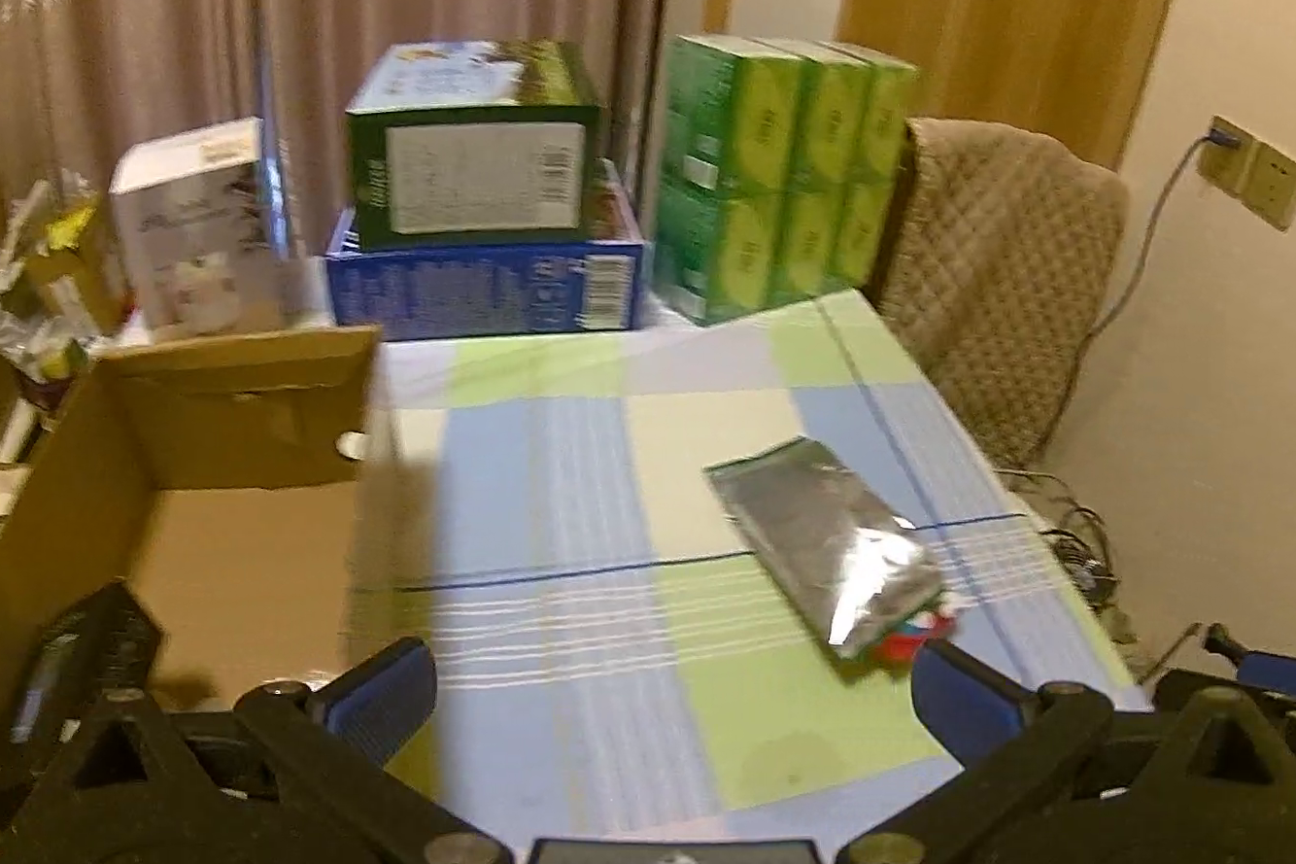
What's the actual width across the silver foil packet, in cm? Leave out the unit. -> 8.5
what's the real distance the open cardboard box at (x=208, y=455) to the checked tablecloth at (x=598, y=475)
[cm] Leave out the unit. -> 28.9
Let me know the depth of the silver foil packet. [cm] Leave out the unit. -> 44.0
